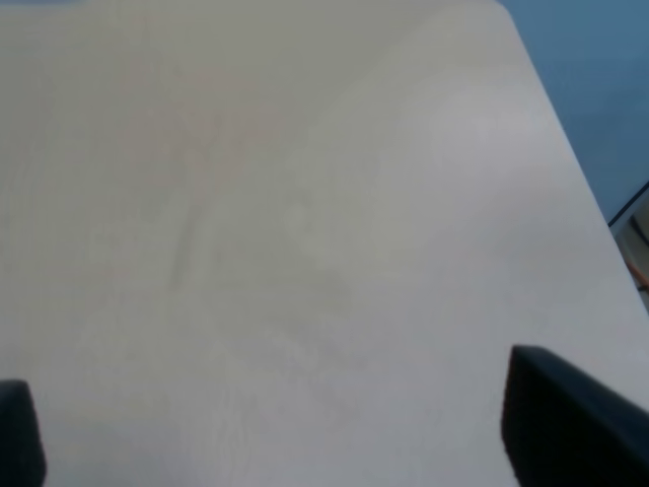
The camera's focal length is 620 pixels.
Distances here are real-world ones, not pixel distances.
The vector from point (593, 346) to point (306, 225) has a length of 8.3 inches.
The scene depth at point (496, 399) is 15.3 inches.
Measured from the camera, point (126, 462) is 13.6 inches away.
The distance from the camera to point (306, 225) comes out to 17.6 inches.
